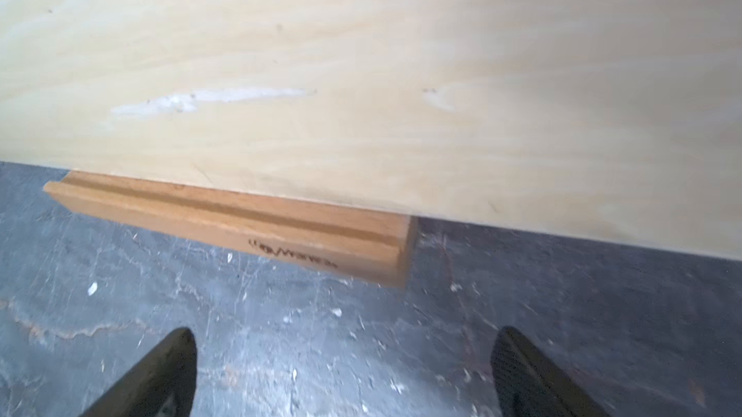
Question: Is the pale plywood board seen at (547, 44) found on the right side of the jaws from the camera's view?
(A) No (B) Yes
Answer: (B)

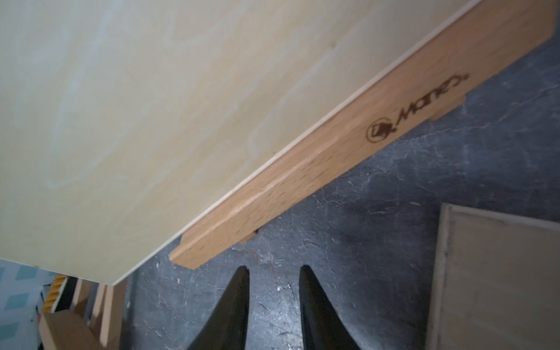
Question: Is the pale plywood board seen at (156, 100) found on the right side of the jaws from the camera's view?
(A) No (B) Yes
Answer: (A)

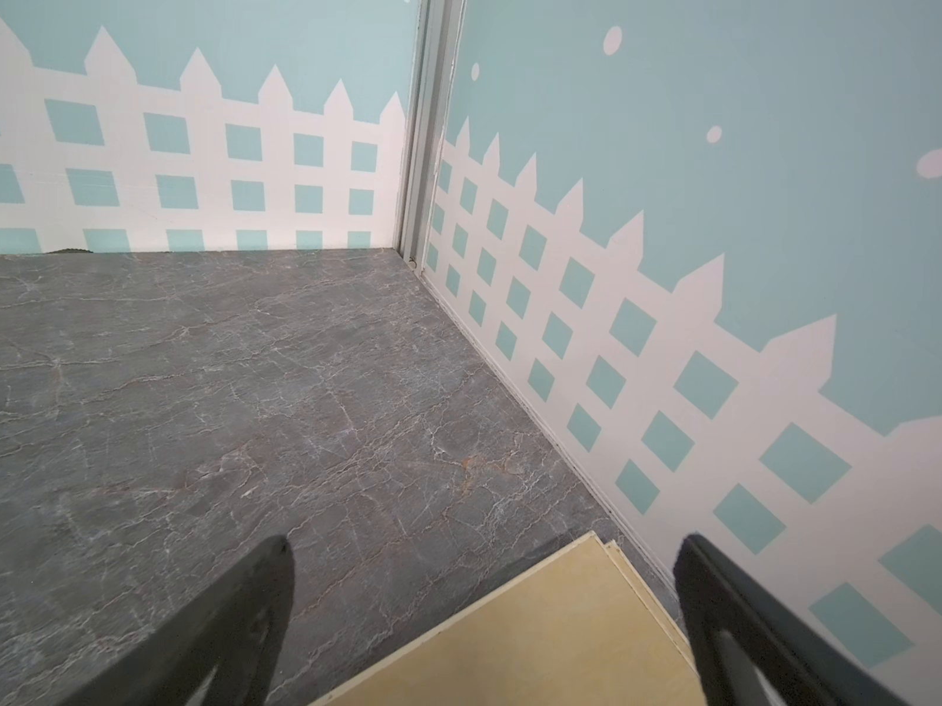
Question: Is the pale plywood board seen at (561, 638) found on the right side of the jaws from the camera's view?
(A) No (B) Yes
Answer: (B)

